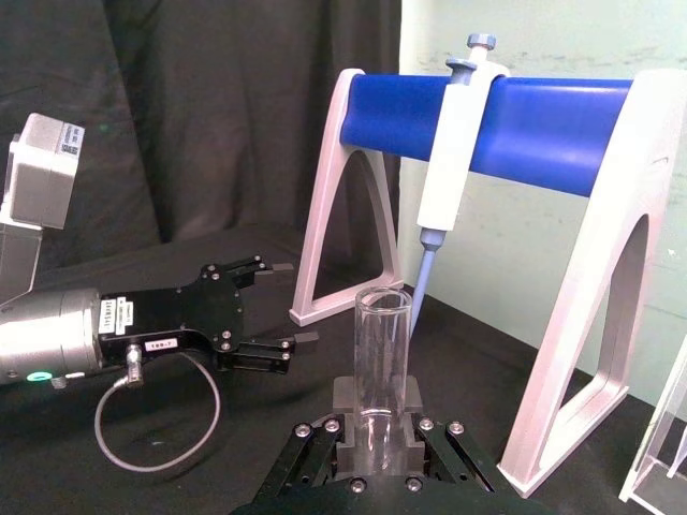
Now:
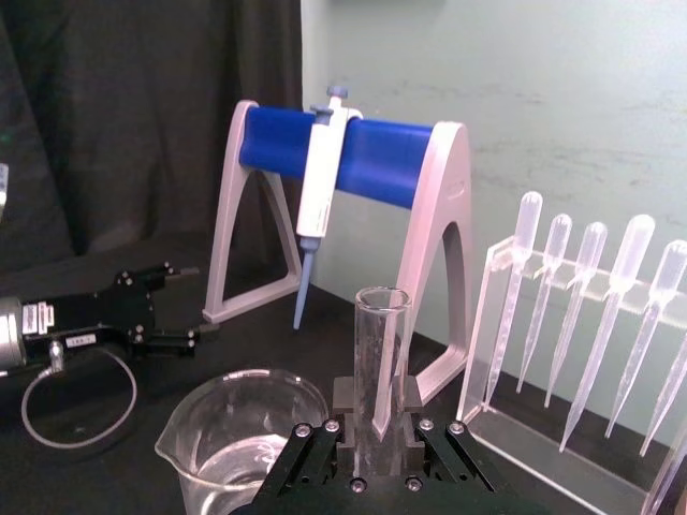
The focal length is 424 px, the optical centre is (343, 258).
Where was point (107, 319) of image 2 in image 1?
[191, 321]
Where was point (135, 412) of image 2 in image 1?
[218, 431]
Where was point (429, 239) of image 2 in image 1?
[619, 234]
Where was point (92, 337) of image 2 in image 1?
[174, 341]
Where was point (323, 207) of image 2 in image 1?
[454, 192]
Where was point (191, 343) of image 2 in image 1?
[285, 356]
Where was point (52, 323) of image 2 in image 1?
[130, 322]
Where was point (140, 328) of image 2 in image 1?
[227, 335]
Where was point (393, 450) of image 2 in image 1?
moved
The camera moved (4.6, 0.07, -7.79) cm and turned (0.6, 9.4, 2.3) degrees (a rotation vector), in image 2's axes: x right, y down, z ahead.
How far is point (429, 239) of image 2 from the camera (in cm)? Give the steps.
Same point in image 1: (619, 234)
Lens distortion: small
With the camera's turn undone = (619, 234) rotated by (-0.6, -9.4, -2.3) degrees = (528, 232)
Parallax in x = 528 - 429 = 99 px
Pixels from centre = 528 - 343 = 185 px
Depth = (focal length × move right - pixels from centre × move ahead) / parallax = (424 × 4.6 - 185 × (-7.79)) / 99 = (1950.4 - (-1441.15)) / 99 = 3391.55 / 99 = 34.3 cm
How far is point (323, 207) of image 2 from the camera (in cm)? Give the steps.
Same point in image 1: (454, 192)
Lens distortion: small
With the camera's turn undone = (454, 192) rotated by (-0.6, -9.4, -2.3) degrees = (379, 195)
Parallax in x = 379 - 323 = 56 px
Pixels from centre = 379 - 343 = 36 px
Depth = (focal length × move right - pixels from centre × move ahead) / parallax = (424 × 4.6 - 36 × (-7.79)) / 56 = (1950.4 - (-280.44)) / 56 = 2230.84 / 56 = 39.8 cm
